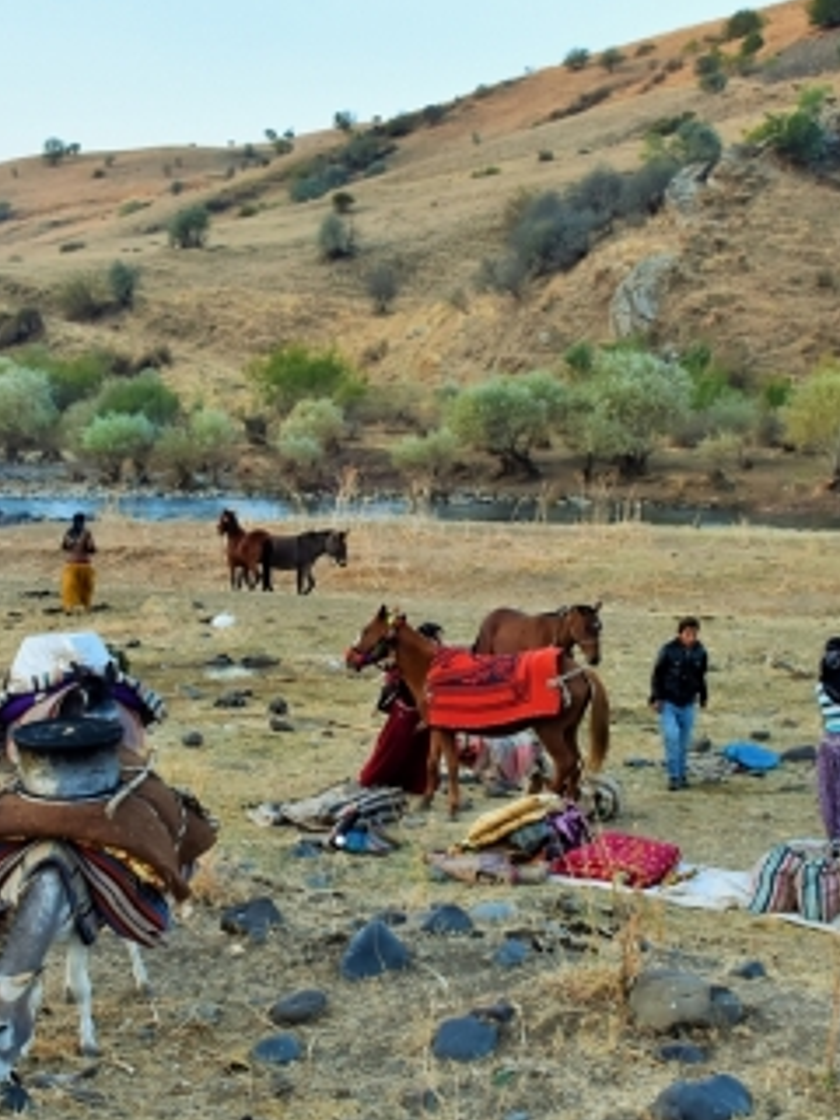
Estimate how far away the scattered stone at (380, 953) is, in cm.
829.7
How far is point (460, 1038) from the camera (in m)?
7.355
